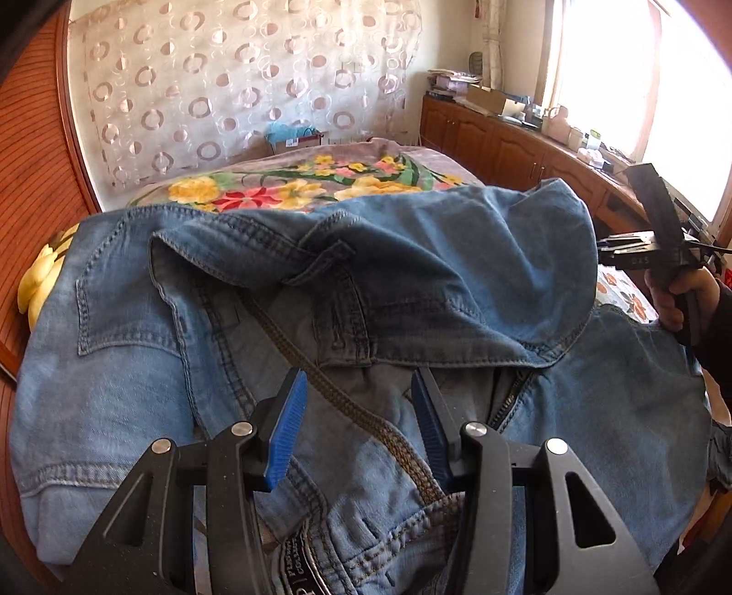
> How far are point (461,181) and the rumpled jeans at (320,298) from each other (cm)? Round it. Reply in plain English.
approx 107 centimeters
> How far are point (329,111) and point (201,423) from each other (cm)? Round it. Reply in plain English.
approx 195 centimeters
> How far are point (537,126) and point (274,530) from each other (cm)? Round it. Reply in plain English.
approx 200 centimeters
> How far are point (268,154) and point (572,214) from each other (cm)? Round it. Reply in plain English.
approx 184 centimeters
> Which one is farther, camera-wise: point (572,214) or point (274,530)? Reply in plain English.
My answer is point (572,214).
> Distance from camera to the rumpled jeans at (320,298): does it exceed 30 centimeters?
no
